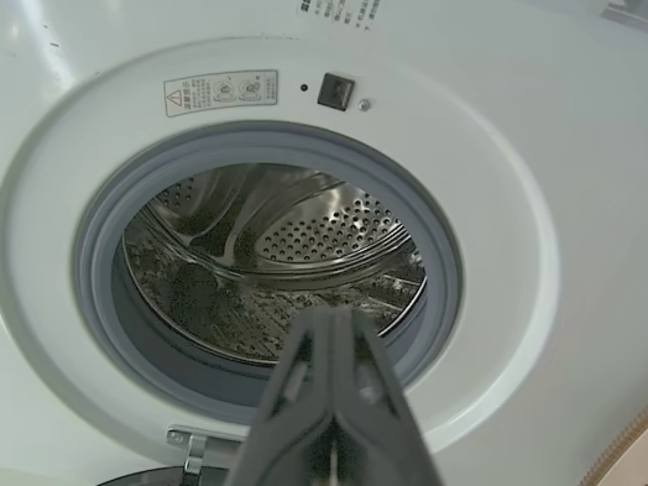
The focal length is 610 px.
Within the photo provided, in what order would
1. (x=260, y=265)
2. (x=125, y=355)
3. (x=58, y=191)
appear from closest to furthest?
1. (x=58, y=191)
2. (x=125, y=355)
3. (x=260, y=265)

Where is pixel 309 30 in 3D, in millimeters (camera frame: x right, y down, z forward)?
(-9, -132, 391)

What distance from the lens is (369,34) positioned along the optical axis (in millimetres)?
392

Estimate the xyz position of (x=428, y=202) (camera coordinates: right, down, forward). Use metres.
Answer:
(0.082, -0.032, 0.488)

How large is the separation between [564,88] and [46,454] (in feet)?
1.97

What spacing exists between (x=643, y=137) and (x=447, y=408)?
32.1cm

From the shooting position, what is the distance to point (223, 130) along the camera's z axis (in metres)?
0.45

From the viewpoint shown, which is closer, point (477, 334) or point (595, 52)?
point (595, 52)

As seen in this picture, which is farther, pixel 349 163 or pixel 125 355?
pixel 125 355

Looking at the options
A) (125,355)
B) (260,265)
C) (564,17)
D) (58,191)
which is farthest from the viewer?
(260,265)

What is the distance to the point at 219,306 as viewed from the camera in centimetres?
92.9

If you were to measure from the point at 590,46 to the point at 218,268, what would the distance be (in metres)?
0.69

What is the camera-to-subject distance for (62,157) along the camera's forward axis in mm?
458

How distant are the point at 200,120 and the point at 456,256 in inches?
9.22

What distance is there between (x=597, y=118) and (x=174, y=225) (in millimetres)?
669

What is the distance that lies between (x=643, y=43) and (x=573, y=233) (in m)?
0.14

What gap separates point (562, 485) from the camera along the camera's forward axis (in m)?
0.67

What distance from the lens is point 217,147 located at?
0.46 m

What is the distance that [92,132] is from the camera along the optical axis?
44.7cm

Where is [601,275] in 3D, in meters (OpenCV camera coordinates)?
(0.228, 0.026, 0.500)

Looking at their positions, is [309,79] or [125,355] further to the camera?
[125,355]

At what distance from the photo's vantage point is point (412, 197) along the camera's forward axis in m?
0.48

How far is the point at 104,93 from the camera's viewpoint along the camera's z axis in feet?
1.41
